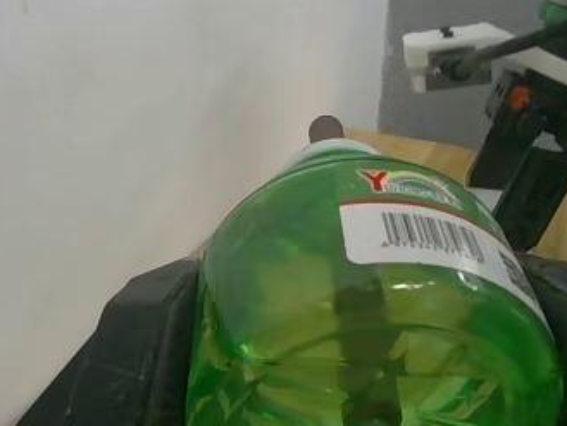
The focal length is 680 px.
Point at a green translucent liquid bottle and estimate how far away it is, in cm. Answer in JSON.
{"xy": [376, 349], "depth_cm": 7.1}
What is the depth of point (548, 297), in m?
0.08
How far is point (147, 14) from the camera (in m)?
0.31
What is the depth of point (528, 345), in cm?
7.2
